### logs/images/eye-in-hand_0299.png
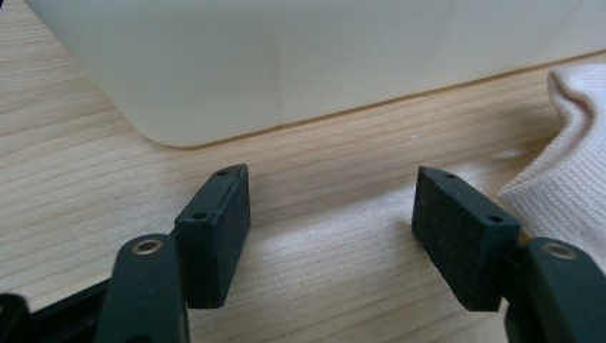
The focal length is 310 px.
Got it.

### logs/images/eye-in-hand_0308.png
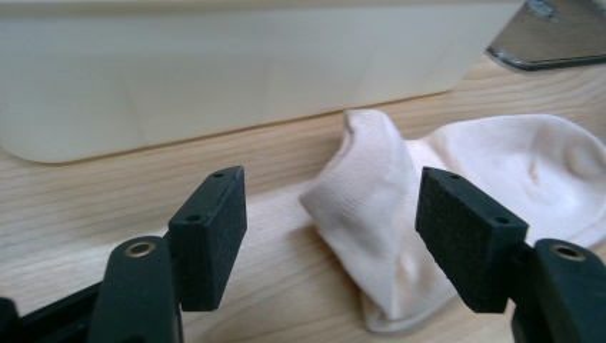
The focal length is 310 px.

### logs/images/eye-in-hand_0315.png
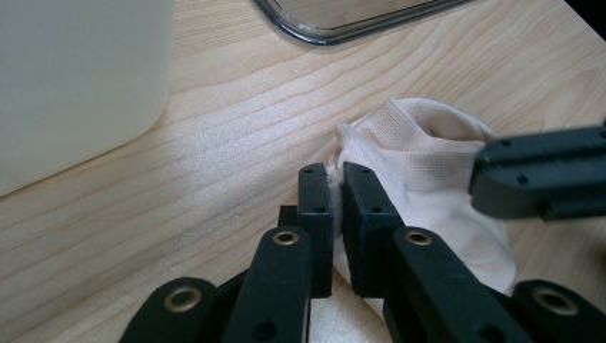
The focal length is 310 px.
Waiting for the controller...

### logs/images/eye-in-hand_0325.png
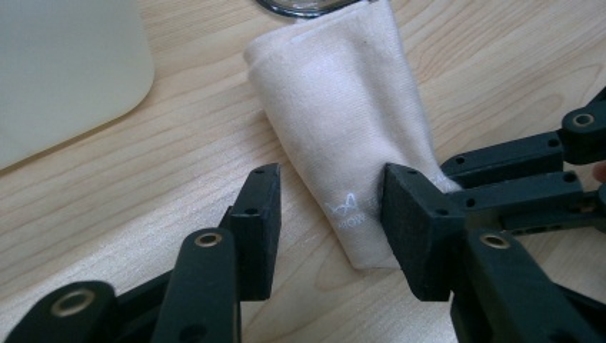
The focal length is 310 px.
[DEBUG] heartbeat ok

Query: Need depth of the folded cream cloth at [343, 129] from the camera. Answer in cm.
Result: Approximately 9.2cm.
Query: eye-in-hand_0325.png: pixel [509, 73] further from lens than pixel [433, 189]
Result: Yep.
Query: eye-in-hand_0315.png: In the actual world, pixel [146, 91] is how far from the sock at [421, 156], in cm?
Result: Approximately 10.4cm.
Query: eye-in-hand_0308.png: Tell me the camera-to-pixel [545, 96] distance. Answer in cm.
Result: Approximately 26.4cm.
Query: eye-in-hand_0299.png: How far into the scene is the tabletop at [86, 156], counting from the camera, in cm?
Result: Approximately 12.1cm.
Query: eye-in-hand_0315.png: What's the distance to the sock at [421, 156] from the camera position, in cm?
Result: Approximately 12.8cm.
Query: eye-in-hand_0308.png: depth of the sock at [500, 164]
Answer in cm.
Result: Approximately 18.2cm.
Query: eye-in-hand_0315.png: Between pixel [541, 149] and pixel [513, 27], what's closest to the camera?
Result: Pixel [541, 149].
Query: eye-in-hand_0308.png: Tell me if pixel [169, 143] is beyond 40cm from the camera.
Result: Nope.
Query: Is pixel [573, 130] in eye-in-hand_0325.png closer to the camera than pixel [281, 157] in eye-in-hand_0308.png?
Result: Yep.
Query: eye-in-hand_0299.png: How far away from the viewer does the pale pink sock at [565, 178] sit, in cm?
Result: Approximately 8.4cm.
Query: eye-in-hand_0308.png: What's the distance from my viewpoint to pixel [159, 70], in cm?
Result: Approximately 11.7cm.
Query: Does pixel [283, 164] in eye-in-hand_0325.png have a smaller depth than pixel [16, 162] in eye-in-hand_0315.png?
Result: Nope.
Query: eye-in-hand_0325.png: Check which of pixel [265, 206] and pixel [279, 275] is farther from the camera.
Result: Pixel [279, 275].
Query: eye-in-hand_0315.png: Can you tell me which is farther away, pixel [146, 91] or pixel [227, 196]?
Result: Pixel [227, 196].
